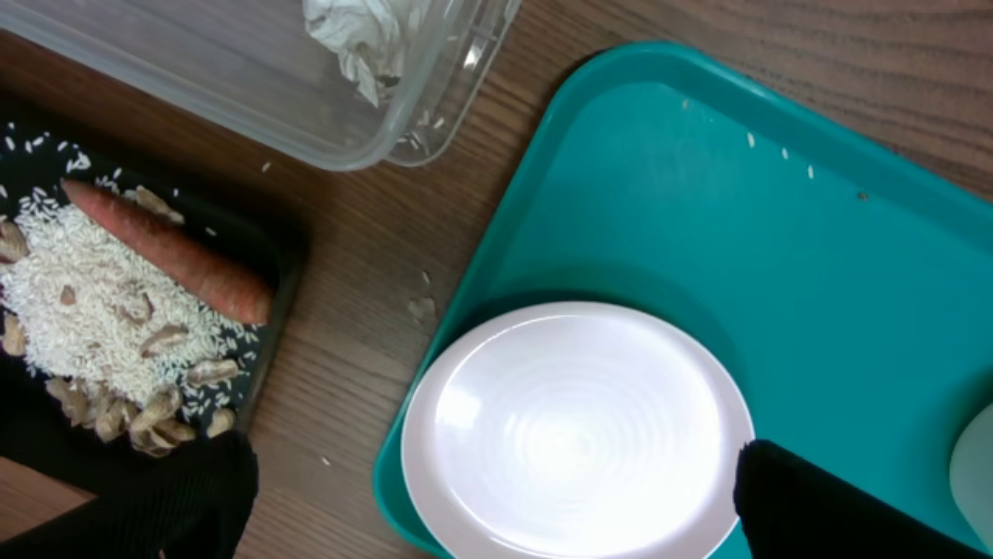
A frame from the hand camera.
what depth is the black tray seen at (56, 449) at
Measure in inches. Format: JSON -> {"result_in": 12.0}
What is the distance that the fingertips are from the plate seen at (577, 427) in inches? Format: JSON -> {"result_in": 8.0}
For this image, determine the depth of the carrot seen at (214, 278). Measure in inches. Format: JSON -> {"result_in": 9.9}
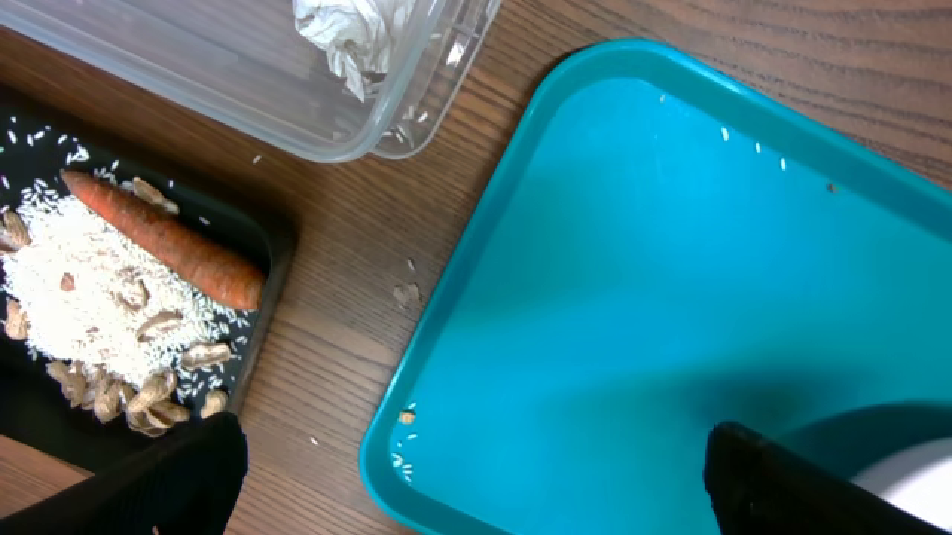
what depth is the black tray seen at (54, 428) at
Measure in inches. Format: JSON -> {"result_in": 12.0}
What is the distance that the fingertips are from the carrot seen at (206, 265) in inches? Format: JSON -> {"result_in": 8.4}
